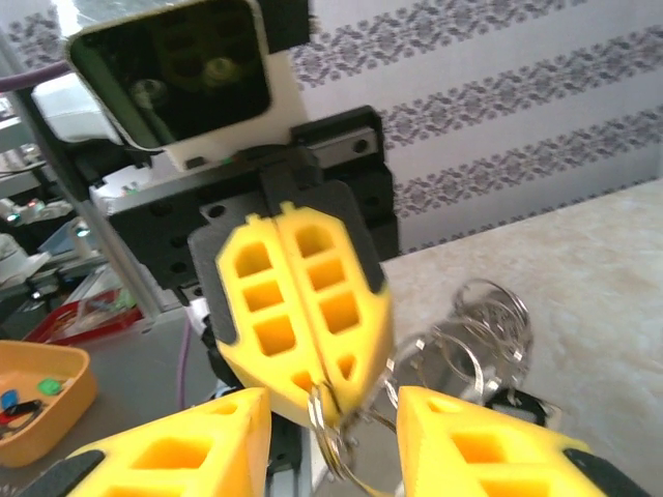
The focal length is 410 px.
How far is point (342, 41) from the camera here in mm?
613

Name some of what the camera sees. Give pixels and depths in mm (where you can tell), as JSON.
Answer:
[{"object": "orange tray", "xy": [35, 393], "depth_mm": 631}, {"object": "keyring", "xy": [334, 436]}]

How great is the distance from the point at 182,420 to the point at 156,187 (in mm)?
93

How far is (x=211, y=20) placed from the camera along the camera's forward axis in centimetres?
9.5

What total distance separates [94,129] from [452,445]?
0.379 meters

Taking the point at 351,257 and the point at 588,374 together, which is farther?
the point at 588,374

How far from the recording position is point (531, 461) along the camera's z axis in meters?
0.061

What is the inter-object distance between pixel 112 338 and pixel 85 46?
0.781 metres

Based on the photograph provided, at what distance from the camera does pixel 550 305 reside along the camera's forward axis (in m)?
0.516

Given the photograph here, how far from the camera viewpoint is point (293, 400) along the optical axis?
0.103 meters

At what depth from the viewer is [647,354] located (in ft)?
1.370

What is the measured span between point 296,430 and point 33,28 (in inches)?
25.92

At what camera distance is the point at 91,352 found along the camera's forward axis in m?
0.727

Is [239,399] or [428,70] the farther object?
[428,70]

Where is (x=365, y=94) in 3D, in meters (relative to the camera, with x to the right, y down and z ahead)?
(0.054, -0.254, 0.653)

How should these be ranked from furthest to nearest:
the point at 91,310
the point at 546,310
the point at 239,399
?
the point at 91,310, the point at 546,310, the point at 239,399

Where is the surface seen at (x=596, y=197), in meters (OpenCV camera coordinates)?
(0.509, -0.107, 0.777)

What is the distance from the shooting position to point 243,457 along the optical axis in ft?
0.231
